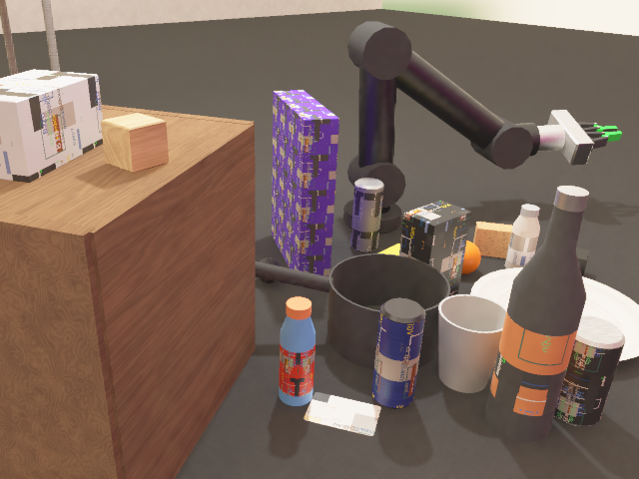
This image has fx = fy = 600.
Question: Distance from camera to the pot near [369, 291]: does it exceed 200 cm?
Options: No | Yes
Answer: No

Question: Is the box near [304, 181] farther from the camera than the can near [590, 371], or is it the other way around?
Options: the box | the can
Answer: the box

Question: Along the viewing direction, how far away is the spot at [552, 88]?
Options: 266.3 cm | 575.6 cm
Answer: 266.3 cm

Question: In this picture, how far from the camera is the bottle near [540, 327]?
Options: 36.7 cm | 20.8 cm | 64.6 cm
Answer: 64.6 cm

